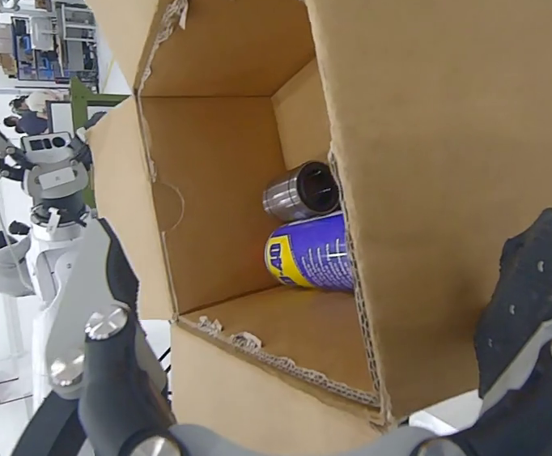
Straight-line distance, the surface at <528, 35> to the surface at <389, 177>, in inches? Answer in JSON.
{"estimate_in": 2.9}
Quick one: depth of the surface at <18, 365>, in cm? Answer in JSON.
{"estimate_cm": 591.7}
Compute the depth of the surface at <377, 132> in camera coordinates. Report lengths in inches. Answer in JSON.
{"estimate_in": 4.5}
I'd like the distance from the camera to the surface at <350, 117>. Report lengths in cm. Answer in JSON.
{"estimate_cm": 11.2}
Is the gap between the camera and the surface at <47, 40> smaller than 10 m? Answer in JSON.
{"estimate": true}
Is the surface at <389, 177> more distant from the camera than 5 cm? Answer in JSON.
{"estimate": true}
